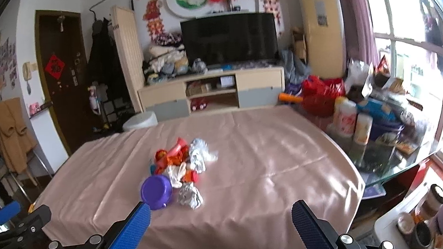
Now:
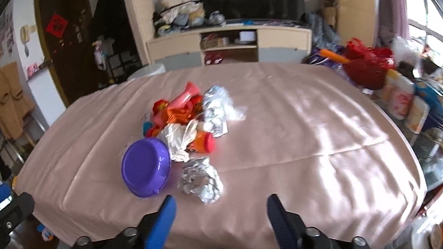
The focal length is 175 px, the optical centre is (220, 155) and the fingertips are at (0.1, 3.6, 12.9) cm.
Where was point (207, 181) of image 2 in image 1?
[193, 195]
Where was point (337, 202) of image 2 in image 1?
[274, 203]
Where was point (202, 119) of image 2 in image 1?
[189, 162]
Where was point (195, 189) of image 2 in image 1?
[186, 200]
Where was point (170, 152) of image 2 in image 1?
[171, 182]
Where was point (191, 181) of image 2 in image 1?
[184, 197]
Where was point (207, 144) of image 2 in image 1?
[193, 176]
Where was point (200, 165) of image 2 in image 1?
[189, 186]
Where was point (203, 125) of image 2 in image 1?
[190, 165]
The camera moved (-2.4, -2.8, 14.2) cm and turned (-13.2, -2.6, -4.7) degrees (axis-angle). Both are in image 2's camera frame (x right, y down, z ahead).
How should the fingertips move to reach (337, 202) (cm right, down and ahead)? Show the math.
Match in image 1: (274, 203)
Lens distortion: too large to triangulate
Depth by eye ≈ 15.4 cm
Right of the camera ≈ 12.8 cm
Down from the camera ≈ 5.2 cm
From the fingertips = (right, down, depth) - fingertips = (12.8, 5.2, 15.4) - (0.1, 3.6, 12.9) = (12.7, 1.6, 2.5) cm
Between the fingers? no
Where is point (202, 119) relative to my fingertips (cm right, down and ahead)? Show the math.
Match in image 1: (189, 162)
Lens distortion: small
Corrected for the turn = (189, 162) rotated by (13.2, 2.6, 4.7) degrees = (198, 119)
Parallax in x = 198 - 202 = -4 px, too small to triangulate
Depth by eye ≈ 23.3 cm
Right of the camera = (x - centre x) × depth / focal length = (202 - 220) × 23.3 / 175 = -2.4 cm
Down from the camera = (y - centre y) × depth / focal length = (119 - 155) × 23.3 / 175 = -4.8 cm
From the fingertips = (right, down, depth) - fingertips = (-2.4, -4.8, 23.3) - (0.1, 3.6, 12.9) = (-2.5, -8.4, 10.4) cm
Between the fingers? no
